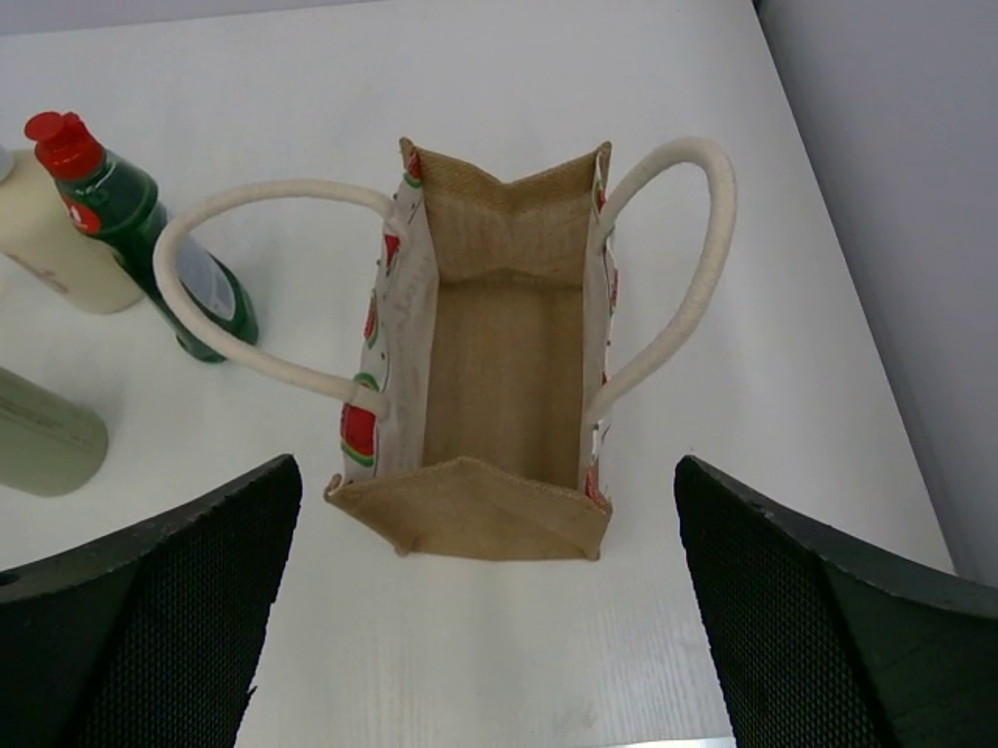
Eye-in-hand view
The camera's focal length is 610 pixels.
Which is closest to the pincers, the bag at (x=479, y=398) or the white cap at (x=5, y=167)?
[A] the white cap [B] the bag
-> B
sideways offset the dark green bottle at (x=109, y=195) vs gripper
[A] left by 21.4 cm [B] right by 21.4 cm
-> A
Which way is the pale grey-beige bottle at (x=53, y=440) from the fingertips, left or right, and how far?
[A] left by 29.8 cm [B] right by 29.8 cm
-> A
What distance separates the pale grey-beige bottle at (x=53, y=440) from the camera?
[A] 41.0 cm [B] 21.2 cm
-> A
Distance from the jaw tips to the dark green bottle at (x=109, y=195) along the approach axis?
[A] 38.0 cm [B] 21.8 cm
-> B
